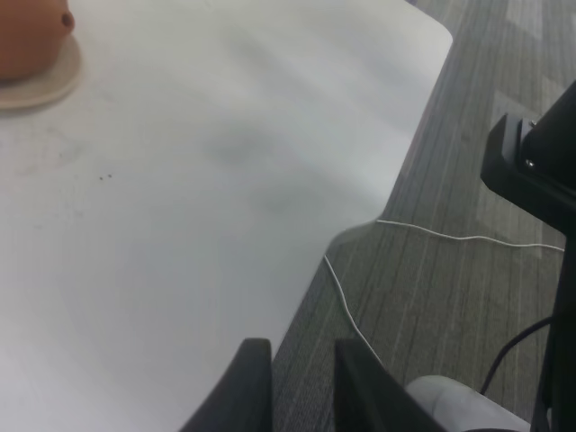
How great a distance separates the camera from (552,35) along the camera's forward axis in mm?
2235

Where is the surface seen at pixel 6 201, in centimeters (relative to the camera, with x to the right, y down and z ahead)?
(-14.2, -0.9, 27.3)

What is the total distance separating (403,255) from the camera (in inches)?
47.87

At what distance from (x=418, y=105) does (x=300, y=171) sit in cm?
16.0

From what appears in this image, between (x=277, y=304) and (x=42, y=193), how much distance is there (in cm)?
13.5

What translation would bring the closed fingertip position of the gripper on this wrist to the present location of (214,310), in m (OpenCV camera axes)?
(-0.044, 0.017, 0.160)

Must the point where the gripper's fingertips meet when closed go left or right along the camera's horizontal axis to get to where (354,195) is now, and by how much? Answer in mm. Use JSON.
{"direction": "right", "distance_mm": 39}

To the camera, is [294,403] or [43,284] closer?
[43,284]

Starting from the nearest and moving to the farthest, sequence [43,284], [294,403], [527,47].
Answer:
[43,284] → [294,403] → [527,47]

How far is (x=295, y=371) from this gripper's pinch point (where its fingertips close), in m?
0.849

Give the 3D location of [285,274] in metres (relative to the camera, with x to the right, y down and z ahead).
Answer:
(-0.004, 0.032, 0.314)

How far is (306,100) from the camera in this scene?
1.361 feet

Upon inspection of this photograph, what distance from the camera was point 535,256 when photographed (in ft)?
4.567

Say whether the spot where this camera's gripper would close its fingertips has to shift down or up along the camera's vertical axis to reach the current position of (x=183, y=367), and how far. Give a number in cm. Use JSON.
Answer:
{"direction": "down", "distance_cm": 4.0}

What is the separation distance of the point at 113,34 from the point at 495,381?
3.337ft

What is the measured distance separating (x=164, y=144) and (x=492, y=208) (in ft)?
4.051

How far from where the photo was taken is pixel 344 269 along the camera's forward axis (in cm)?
113.3

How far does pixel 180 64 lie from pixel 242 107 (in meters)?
0.052

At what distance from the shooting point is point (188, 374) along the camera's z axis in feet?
0.850

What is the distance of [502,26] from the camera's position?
6.845ft

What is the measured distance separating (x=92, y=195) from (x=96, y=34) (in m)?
0.132

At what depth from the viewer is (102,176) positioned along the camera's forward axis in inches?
11.93

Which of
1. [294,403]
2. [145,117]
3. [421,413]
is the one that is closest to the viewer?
[421,413]

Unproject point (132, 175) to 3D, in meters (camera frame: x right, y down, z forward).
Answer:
(-0.091, -0.025, 0.312)

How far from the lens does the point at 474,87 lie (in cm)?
173.8

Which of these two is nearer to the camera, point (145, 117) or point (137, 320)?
point (137, 320)
